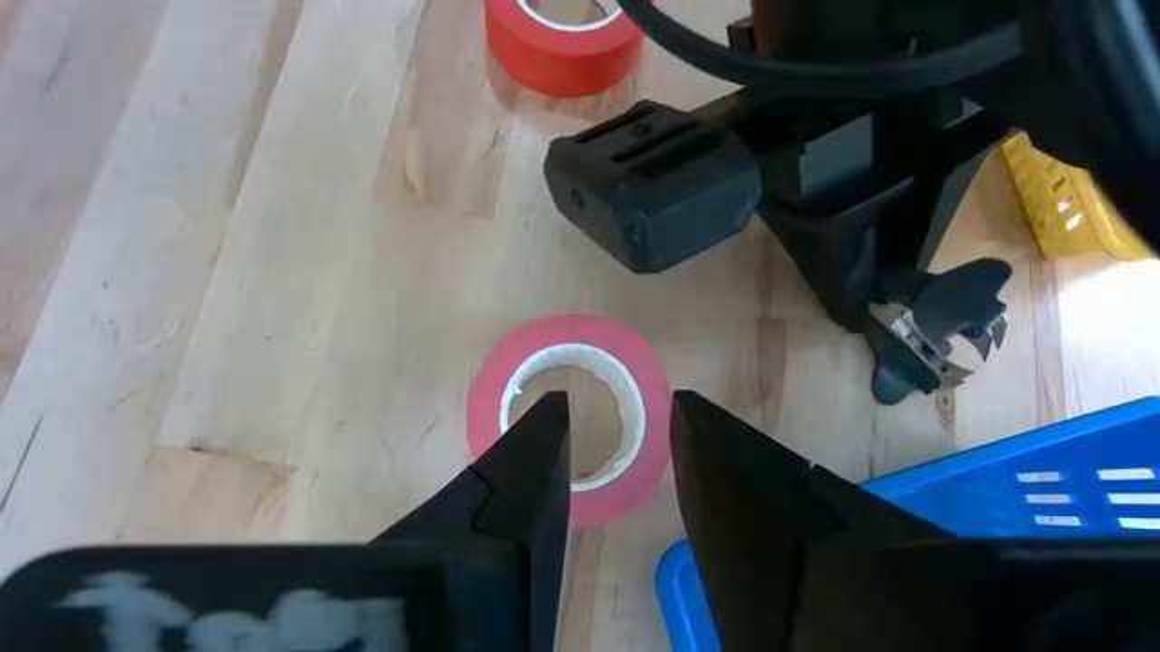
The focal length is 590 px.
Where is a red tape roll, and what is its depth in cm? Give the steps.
Location: (570, 60)
Edges: (490, 44), (638, 55)
Apparent span = sqrt((638 - 490)^2 + (55 - 44)^2) = 148 px
True span ≈ 5.5 cm
Depth = focal length * true span / apparent span = 590 * 5.5 / 148 = 21.9 cm
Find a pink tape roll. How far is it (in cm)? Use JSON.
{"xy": [570, 341], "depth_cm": 17.8}
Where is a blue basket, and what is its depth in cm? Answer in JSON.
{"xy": [1057, 482], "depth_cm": 18.3}
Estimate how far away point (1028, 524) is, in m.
0.196
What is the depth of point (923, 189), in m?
0.173
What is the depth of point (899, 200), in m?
0.178
